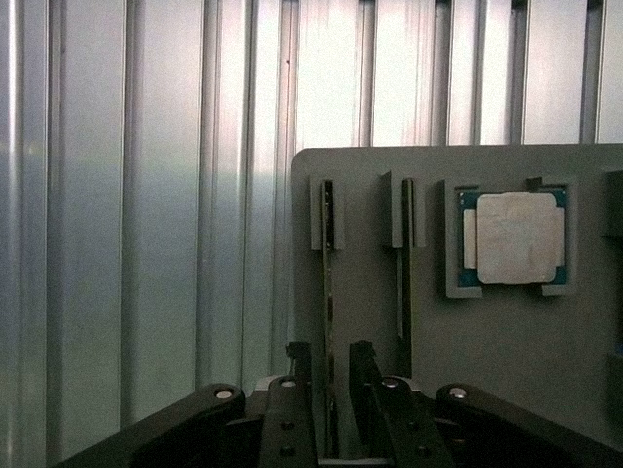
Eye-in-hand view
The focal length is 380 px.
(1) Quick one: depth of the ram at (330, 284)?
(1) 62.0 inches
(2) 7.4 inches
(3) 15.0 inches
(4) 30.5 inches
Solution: (2)
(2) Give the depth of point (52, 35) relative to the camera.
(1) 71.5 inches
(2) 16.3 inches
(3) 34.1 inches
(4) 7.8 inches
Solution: (4)
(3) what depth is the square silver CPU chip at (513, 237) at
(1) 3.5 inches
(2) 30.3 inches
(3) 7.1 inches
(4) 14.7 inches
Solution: (3)
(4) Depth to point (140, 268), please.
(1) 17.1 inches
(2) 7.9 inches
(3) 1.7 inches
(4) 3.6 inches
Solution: (2)
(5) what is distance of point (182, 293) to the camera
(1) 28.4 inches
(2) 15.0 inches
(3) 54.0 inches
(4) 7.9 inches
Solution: (4)
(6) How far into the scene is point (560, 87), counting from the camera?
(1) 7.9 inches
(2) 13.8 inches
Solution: (1)
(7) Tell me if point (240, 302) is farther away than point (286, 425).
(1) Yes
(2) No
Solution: (1)
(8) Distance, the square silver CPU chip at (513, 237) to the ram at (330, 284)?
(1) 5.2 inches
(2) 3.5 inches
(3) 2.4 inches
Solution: (2)
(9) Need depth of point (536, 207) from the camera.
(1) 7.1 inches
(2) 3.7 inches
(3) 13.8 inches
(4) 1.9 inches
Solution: (1)
